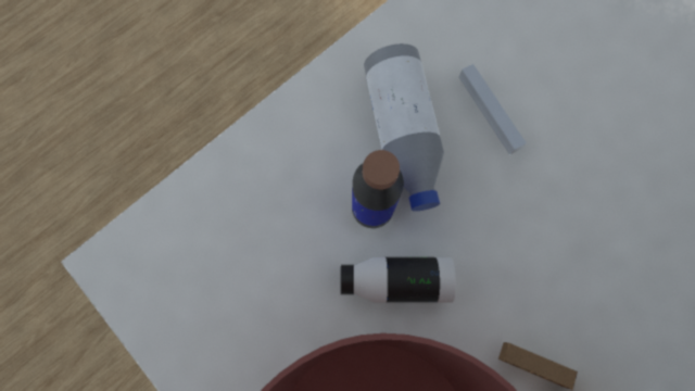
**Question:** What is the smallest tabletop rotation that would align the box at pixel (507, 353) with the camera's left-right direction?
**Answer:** 23 deg

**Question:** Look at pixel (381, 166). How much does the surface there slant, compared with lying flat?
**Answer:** 0 deg

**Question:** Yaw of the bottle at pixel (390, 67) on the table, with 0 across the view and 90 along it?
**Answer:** 80 deg

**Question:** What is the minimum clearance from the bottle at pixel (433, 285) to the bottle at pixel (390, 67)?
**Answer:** 5 centimeters

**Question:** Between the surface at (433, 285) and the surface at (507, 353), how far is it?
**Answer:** 10 centimeters

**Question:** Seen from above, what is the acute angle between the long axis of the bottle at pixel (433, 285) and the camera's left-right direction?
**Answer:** 0 deg

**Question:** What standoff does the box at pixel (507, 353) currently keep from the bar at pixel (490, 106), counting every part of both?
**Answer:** 20 centimeters

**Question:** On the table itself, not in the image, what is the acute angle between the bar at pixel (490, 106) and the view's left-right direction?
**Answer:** 62 deg

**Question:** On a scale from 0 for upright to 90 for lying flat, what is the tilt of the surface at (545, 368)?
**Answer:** 90 deg

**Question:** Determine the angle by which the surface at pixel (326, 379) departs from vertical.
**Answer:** 90 deg

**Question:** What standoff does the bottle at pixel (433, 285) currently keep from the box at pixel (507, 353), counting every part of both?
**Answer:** 7 centimeters

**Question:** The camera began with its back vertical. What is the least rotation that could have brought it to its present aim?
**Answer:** 75 deg

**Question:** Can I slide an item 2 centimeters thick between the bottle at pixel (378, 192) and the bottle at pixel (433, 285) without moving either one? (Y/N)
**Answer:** Y

